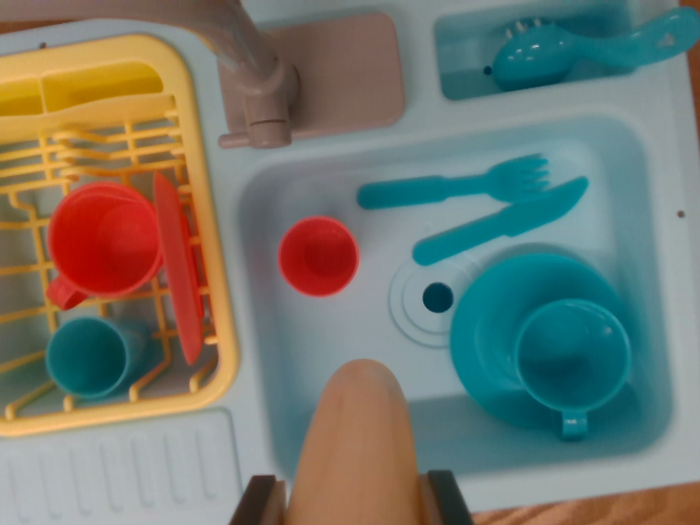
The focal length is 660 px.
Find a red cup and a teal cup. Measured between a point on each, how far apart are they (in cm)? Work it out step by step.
Red cup: pixel (319, 252), depth ≈ 38.7 cm
Teal cup: pixel (572, 358), depth ≈ 37.9 cm
Difference across the image ≈ 15.5 cm
Depth difference = 38.7 - 37.9 = 0.8 cm
Total distance = √(difference across the image² + depth difference²) = √(15.5² + 0.8²) = 15.5 cm
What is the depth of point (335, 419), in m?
0.15
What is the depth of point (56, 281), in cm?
34.7
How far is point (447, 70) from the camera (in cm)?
35.7
